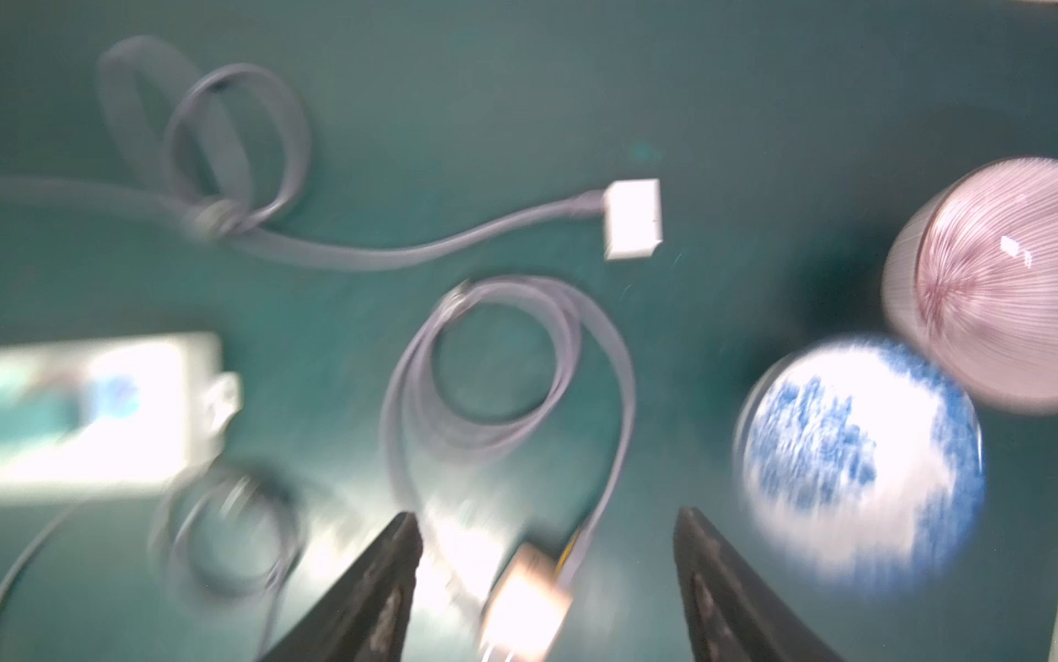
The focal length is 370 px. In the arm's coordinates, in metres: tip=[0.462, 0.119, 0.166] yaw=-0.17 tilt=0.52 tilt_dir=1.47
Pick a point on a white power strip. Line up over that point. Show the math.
White power strip: at (115, 412)
Spot straight below the gripper: (553, 418)
Error right in the image ~ -0.277 m
Error up in the image ~ 0.005 m
Image right, in the arm's axes = (cos(yaw), sin(yaw)) = (cos(-0.17), sin(-0.17)) = (0.986, -0.169)
Image up, in the arm's axes = (-sin(yaw), cos(yaw)) = (0.169, 0.986)
Move = error right * image right + error up * image up = -0.277 * (0.986, -0.169) + 0.005 * (0.169, 0.986) = (-0.272, 0.052) m
Goal = tip + move = (0.462, 0.119) + (-0.272, 0.052) = (0.190, 0.171) m
Length of the move = sqrt((-0.272)**2 + 0.052**2) = 0.277 m
Lined up before moving (within 0.02 m)? 0.277 >= 0.02, so no
